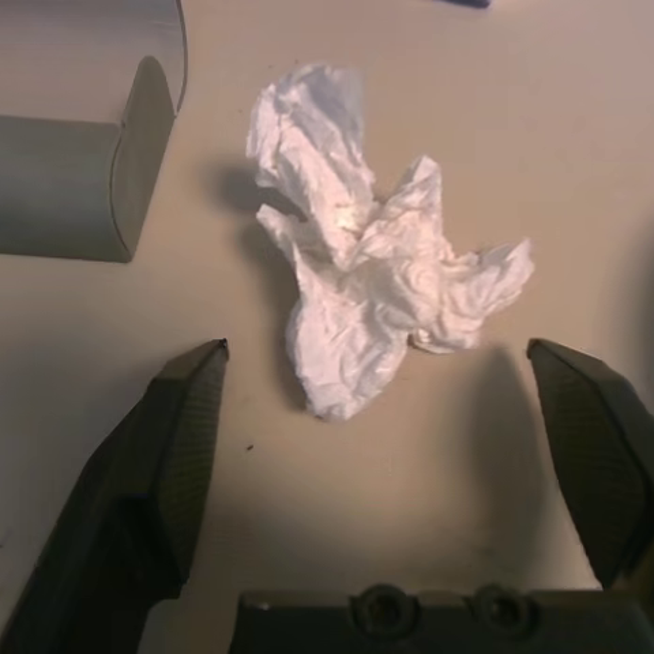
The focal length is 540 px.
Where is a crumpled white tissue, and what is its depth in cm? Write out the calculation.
Position in the image: (368, 281)
Endpoints: (278, 80), (434, 352)
Size in the image = √((434 − 278)² + (352 − 80)²) = 314 px
Real size ≈ 7.4 cm
Distance = focal length × real size ÷ size in the image = 540 × 7.4 ÷ 314 = 12.7 cm
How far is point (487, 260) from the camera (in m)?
0.138
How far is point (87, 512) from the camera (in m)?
0.072
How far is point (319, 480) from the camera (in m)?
0.118
